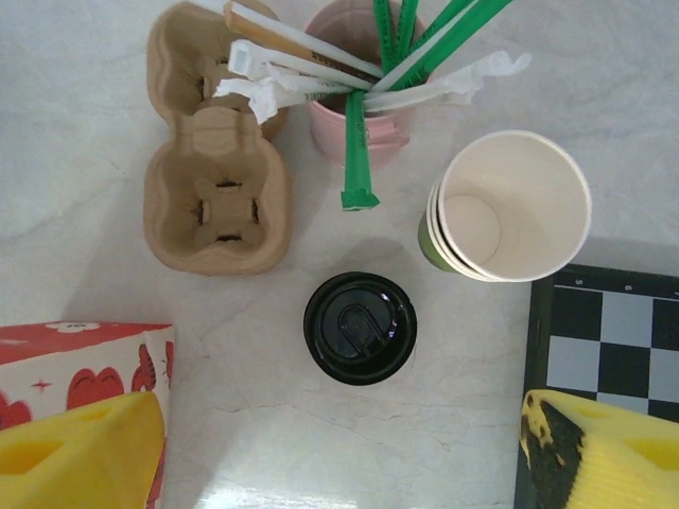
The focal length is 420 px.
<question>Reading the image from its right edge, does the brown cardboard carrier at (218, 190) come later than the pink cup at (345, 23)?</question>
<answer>yes</answer>
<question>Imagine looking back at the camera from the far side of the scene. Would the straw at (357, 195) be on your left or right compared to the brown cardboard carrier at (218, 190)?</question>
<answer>left</answer>
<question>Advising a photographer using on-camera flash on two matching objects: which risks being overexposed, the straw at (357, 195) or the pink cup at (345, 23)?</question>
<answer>the straw</answer>
